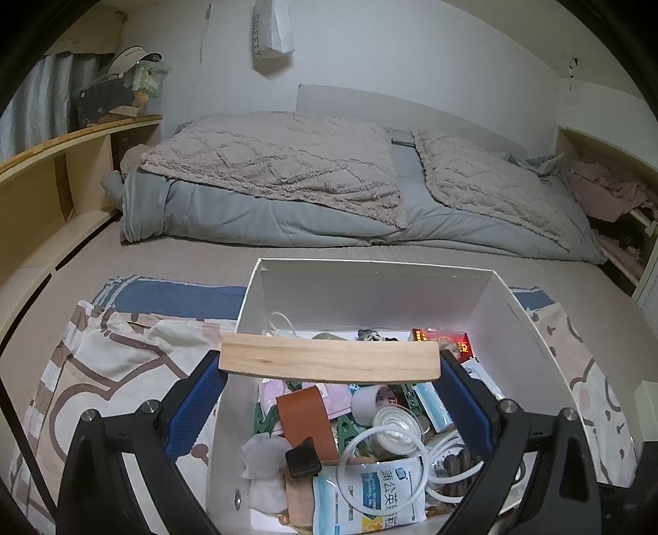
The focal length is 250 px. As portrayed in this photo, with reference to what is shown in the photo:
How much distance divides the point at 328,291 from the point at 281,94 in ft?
2.787

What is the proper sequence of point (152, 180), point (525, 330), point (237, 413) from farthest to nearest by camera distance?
point (152, 180), point (525, 330), point (237, 413)

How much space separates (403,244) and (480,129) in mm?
789

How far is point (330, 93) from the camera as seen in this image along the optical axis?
0.745 metres

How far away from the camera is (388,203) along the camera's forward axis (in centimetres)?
59.2

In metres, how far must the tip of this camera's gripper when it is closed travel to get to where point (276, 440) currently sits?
0.116

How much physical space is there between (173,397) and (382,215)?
0.587 m

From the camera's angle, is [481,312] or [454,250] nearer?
[481,312]

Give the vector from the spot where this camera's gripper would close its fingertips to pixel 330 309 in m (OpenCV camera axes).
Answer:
(0.004, -0.001, 0.180)

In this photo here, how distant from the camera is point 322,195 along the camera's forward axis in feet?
1.877

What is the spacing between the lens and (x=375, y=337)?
0.283 metres

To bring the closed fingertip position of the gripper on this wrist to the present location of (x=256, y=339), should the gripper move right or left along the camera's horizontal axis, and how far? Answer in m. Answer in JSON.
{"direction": "left", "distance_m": 0.030}

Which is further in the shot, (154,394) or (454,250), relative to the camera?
(454,250)

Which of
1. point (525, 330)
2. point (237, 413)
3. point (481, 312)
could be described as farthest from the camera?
point (481, 312)

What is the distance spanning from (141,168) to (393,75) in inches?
36.01

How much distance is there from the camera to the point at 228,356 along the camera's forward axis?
10.0 centimetres

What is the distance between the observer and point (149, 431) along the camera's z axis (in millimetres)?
51

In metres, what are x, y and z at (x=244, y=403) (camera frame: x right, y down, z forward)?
(-0.072, 0.105, 0.194)

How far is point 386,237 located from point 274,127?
45.9 cm

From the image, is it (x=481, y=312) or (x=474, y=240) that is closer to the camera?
(x=481, y=312)

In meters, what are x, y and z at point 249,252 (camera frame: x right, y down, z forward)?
(-0.169, -0.066, 0.533)

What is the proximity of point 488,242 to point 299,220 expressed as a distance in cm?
55.2

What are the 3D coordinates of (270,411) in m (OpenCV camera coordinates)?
(-0.054, 0.125, 0.218)

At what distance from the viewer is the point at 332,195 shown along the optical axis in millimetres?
576

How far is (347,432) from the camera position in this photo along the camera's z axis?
206 millimetres

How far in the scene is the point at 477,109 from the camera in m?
0.774

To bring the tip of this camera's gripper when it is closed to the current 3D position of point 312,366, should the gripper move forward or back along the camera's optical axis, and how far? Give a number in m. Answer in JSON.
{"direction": "back", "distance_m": 0.033}
